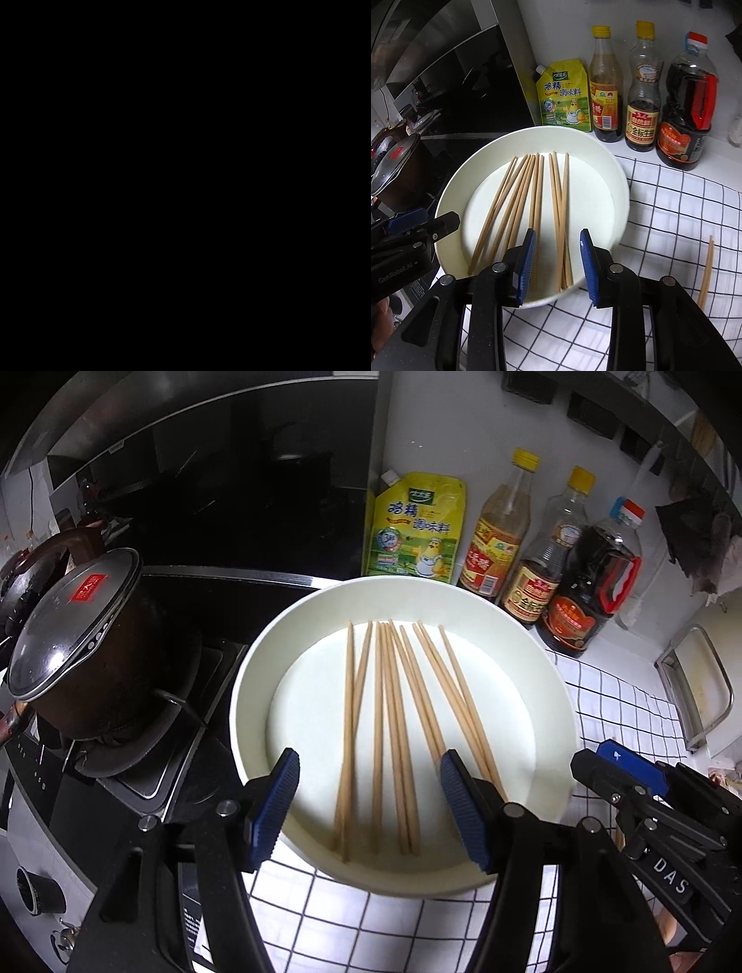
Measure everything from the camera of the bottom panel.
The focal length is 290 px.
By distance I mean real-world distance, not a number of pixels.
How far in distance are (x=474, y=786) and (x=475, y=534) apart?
0.336 m

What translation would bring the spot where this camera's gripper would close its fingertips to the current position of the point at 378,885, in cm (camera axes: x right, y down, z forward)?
(0.5, 8.3, 0.3)

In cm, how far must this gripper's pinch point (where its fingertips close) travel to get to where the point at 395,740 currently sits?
11.1

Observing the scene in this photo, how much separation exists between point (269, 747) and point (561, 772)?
0.252 meters

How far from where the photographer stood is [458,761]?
10.5 cm

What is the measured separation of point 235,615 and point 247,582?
0.259ft

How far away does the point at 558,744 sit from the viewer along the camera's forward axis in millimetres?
215

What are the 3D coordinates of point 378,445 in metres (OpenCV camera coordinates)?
(0.010, -0.282, 0.251)

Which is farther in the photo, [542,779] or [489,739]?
[489,739]

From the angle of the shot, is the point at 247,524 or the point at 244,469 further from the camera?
the point at 247,524

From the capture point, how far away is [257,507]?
1.014 ft

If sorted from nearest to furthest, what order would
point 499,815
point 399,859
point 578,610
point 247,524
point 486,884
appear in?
point 499,815 < point 486,884 < point 399,859 < point 578,610 < point 247,524

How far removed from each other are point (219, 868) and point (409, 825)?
0.177m

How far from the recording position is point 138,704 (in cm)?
19.8

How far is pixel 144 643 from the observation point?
193 mm

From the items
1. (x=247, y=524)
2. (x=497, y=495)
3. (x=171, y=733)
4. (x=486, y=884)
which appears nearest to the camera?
(x=486, y=884)

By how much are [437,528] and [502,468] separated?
5.23 inches

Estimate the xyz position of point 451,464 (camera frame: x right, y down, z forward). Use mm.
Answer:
(107, -288, 283)

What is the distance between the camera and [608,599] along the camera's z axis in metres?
0.273

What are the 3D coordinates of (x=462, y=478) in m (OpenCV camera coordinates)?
(0.124, -0.274, 0.295)

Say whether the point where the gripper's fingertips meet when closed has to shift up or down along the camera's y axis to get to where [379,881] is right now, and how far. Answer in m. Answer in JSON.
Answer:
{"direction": "down", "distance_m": 0.089}

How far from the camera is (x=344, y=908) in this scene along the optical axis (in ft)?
0.575

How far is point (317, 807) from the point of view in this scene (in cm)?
20.5

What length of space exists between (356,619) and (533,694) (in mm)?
208

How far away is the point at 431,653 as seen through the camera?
0.977 ft

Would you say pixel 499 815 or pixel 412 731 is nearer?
pixel 499 815

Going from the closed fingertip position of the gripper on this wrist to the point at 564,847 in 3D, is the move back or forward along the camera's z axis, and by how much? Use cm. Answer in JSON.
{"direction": "back", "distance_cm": 7.2}
